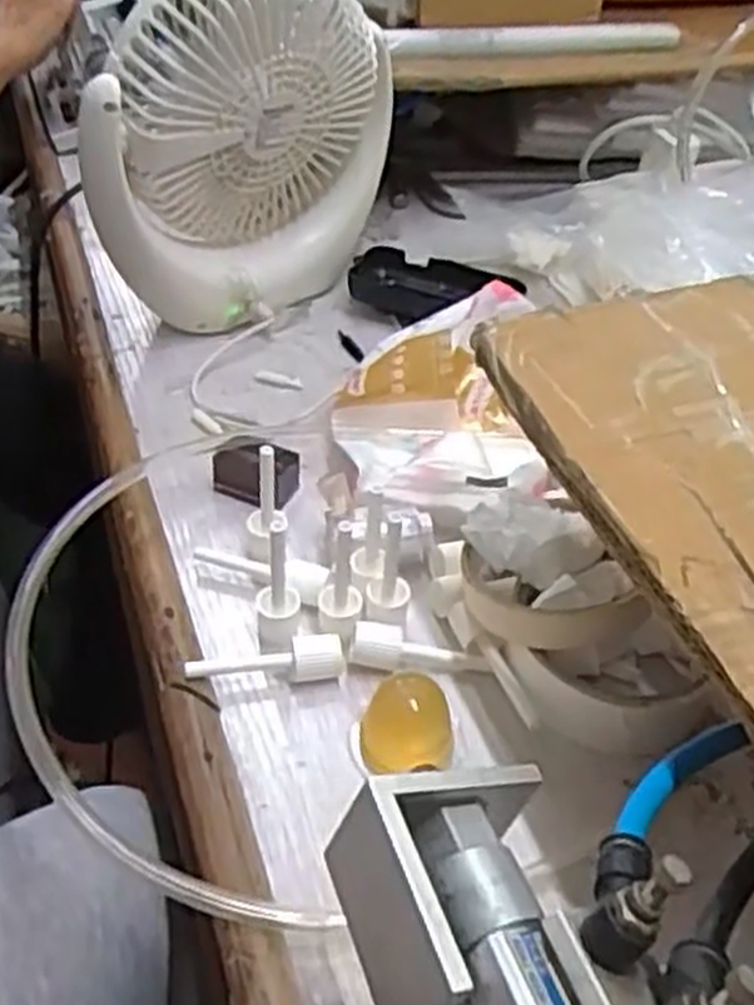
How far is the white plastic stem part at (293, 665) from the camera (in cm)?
41.6
